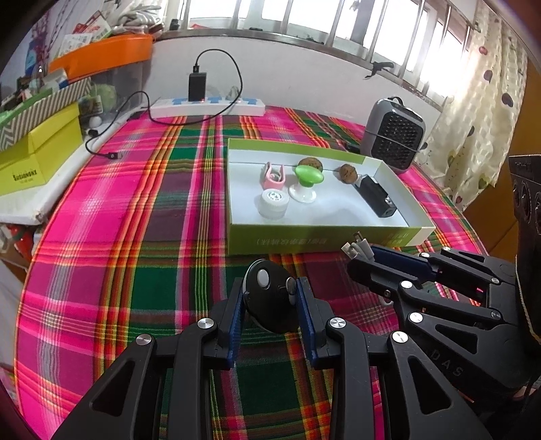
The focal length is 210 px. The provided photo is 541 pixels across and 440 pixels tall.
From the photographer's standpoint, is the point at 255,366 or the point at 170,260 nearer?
the point at 255,366

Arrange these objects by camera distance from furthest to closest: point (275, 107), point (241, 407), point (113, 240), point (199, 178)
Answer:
point (275, 107), point (199, 178), point (113, 240), point (241, 407)

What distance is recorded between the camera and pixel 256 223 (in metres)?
0.19

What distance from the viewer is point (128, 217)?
171mm

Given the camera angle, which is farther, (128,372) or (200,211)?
(200,211)

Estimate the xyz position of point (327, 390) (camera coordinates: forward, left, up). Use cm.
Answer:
(10.7, -3.9, -10.8)

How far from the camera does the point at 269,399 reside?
10.0cm

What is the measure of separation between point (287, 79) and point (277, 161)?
0.40m

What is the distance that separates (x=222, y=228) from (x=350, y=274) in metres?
0.12

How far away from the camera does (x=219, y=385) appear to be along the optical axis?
101 millimetres

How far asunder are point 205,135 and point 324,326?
32.6cm

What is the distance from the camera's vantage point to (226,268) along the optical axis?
0.16m

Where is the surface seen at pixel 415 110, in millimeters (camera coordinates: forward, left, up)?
(534, -534, 443)

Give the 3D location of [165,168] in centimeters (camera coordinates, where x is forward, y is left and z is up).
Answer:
(23.0, 13.1, 7.8)

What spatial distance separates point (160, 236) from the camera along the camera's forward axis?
0.544 ft

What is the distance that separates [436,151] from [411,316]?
0.89m

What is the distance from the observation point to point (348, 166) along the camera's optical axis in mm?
264

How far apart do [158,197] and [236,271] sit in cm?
12.0

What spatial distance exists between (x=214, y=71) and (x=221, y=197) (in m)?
0.47

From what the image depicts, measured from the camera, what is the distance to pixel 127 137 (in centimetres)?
27.9

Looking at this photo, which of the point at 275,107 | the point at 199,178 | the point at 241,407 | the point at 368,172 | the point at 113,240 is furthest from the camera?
the point at 275,107

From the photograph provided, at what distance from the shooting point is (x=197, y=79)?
32.9 centimetres

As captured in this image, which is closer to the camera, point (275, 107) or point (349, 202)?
point (349, 202)
